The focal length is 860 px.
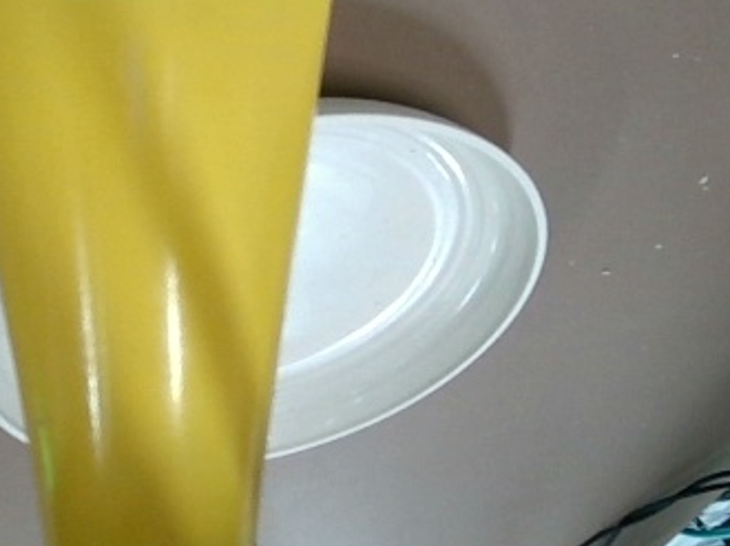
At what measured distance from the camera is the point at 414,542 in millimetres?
630

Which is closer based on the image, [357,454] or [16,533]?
[16,533]

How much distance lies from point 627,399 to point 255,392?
0.478 meters

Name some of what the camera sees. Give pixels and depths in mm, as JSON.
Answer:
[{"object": "yellow bottle", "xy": [142, 246], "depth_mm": 72}]

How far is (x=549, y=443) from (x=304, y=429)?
0.741 ft

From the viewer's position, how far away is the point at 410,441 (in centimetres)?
48.1

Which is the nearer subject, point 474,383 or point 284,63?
point 284,63

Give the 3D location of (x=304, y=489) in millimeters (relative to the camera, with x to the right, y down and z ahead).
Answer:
(-36, 122, 491)

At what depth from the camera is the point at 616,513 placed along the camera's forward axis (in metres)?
0.730

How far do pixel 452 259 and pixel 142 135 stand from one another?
26.7 centimetres

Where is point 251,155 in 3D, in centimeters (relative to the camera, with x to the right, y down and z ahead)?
(-1.0, -1.0, 7.3)

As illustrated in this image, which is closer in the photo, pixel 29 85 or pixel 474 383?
pixel 29 85

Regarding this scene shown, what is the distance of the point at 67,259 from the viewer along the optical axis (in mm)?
73

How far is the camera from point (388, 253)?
320mm

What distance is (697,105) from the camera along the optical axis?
323 mm

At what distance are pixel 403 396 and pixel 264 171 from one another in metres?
0.302

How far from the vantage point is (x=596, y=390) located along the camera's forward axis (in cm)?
50.4

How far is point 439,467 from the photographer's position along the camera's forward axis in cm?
52.5
